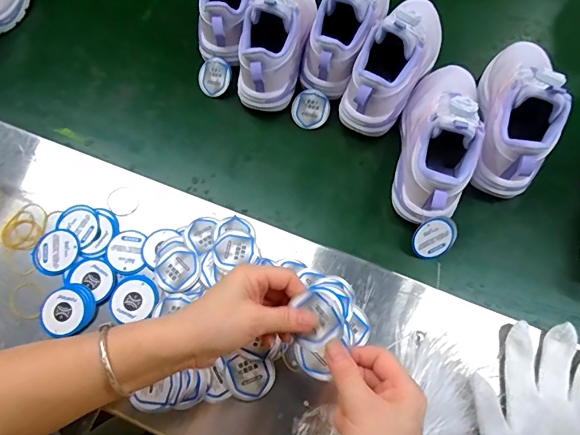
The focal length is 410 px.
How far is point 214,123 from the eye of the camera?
53.8 cm

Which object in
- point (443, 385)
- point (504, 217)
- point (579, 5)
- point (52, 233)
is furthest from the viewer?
point (579, 5)

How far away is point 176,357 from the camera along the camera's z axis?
1.012ft

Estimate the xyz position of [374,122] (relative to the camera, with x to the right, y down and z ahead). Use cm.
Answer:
(10.4, -11.8, 51.0)

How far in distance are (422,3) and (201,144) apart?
1.131ft

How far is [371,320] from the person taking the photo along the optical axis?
42.2 centimetres

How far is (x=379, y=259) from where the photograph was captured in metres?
0.47

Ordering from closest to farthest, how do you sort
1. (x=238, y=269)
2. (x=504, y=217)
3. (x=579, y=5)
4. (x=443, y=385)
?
(x=238, y=269), (x=443, y=385), (x=504, y=217), (x=579, y=5)

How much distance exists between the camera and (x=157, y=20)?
0.57m

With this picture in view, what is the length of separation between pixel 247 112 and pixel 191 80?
0.09m

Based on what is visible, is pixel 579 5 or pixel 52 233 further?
pixel 579 5

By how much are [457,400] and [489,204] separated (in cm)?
23.4

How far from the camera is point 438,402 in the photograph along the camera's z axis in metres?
0.38

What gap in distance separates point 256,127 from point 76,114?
9.44 inches

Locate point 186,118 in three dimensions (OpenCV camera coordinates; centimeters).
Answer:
(-14.1, -13.3, 54.1)

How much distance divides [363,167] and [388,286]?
0.514 ft

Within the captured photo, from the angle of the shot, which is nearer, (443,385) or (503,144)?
(443,385)

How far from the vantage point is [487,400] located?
0.38 metres

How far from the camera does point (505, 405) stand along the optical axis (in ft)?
1.29

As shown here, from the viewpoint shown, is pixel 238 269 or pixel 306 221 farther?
pixel 306 221

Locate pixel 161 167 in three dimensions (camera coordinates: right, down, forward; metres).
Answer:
(-0.160, -0.062, 0.499)

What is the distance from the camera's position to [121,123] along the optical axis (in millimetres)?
522

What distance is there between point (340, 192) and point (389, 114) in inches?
4.46
